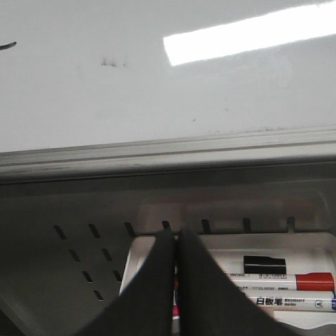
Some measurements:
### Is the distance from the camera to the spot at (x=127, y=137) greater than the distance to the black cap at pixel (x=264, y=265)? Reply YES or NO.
NO.

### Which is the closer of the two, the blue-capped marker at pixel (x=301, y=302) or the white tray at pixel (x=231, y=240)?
The blue-capped marker.

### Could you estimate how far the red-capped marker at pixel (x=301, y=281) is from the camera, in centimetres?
30.3 centimetres.

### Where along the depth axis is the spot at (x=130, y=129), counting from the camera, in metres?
0.236 metres.

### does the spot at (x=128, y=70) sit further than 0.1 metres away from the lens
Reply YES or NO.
YES.

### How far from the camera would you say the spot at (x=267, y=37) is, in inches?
8.7 inches.

